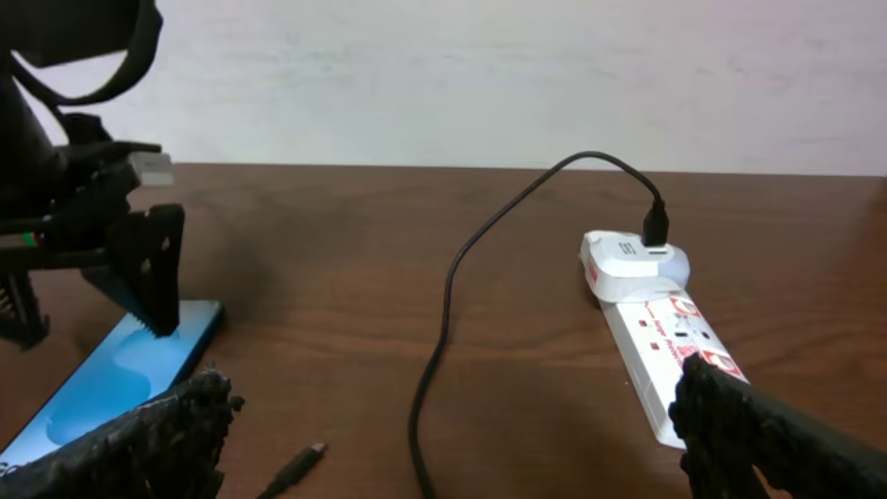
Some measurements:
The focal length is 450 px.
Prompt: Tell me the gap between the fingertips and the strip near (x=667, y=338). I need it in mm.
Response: The strip near (x=667, y=338) lies roughly 249 mm from the fingertips.

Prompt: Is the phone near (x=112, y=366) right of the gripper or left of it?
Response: The side of the gripper that the phone near (x=112, y=366) is on is the left.

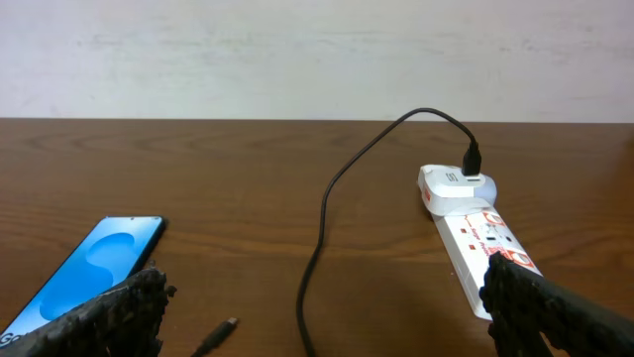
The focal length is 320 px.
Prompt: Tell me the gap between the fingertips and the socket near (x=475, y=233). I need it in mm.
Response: The socket near (x=475, y=233) lies roughly 256 mm from the fingertips.

